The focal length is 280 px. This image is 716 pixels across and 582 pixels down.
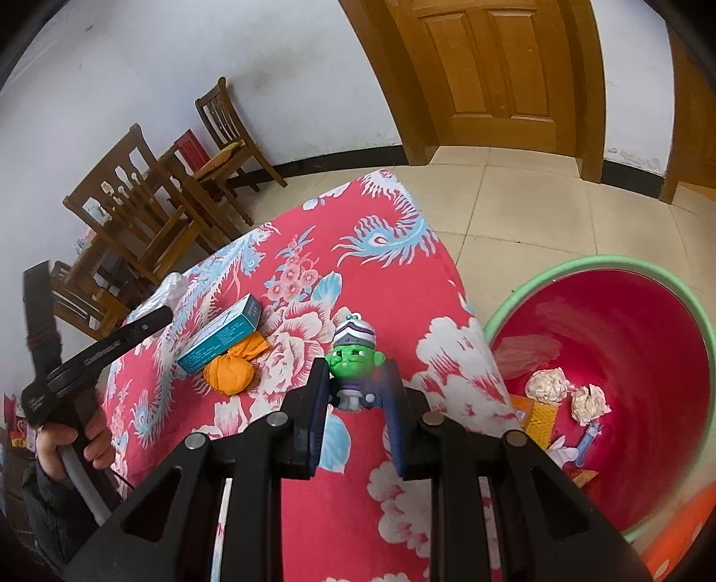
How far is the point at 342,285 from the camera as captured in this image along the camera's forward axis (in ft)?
0.78

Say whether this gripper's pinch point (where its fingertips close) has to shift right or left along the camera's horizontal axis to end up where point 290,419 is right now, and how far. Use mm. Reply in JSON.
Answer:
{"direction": "left", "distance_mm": 21}

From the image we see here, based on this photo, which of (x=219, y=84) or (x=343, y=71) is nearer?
(x=343, y=71)

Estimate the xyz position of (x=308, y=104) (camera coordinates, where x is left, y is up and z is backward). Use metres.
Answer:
(0.259, 1.065, -1.243)

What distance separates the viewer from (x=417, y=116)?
113.0 centimetres

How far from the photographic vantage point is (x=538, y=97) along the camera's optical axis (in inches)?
31.39

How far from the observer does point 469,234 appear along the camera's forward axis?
3.047 ft

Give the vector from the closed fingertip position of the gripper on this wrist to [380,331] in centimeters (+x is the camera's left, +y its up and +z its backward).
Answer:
(-1.7, 1.2, -6.8)

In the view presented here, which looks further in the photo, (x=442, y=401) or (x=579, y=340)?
(x=579, y=340)

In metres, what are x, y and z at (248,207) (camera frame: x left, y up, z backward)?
(0.801, 0.661, -1.869)

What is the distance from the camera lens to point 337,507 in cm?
13.3

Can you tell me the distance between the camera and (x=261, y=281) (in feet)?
0.95

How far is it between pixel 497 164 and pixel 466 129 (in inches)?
10.85

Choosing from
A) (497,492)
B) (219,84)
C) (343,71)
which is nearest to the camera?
(497,492)

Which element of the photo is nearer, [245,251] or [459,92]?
[245,251]

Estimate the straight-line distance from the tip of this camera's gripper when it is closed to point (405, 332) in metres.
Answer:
0.07

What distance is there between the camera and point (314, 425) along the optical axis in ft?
0.26

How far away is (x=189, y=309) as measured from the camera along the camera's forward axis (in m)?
0.33

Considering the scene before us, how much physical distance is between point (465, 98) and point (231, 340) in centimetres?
144.6

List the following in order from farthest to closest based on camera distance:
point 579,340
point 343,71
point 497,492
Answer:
point 343,71 → point 579,340 → point 497,492

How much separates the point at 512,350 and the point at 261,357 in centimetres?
24.2

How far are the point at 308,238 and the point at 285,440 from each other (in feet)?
0.83

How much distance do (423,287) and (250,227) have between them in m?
1.67

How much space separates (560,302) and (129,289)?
5.548 feet

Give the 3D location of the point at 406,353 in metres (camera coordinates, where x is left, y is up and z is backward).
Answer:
(-0.034, -0.038, -0.179)

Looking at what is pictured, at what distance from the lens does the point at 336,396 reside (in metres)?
0.12

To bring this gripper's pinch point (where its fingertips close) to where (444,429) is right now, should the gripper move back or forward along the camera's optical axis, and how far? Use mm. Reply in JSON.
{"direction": "back", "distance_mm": 56}
